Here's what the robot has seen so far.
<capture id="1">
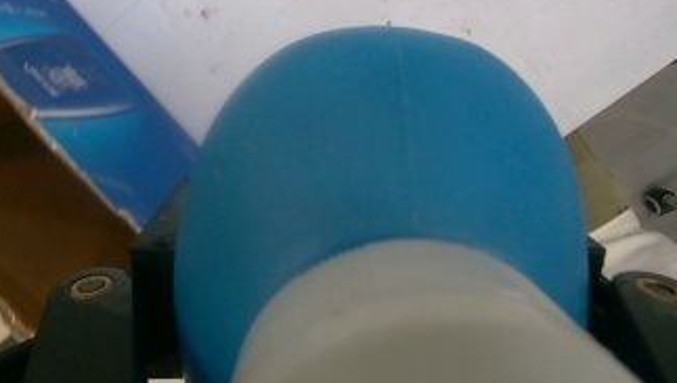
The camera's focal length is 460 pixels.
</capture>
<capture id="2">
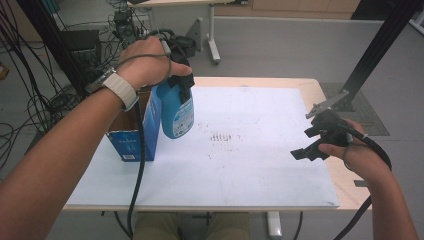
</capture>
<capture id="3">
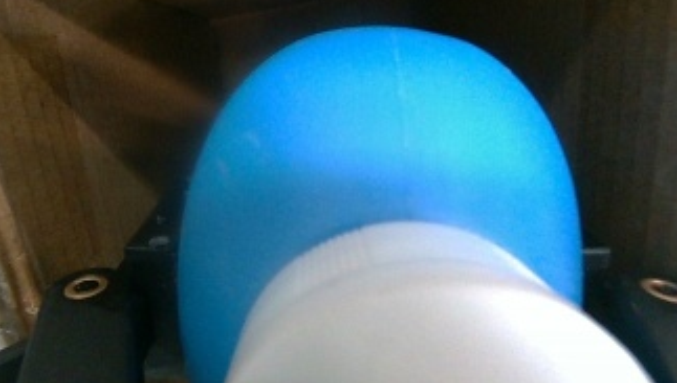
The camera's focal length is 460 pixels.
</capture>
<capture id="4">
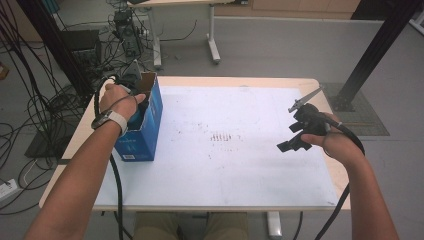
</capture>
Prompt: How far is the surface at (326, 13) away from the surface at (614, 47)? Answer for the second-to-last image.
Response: 13.5 centimetres

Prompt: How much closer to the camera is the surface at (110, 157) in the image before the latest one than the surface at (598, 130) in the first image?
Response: 97.3 centimetres

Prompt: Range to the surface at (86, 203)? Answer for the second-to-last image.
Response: 7.8 centimetres

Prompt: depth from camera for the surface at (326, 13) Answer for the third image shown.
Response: 19.0 centimetres

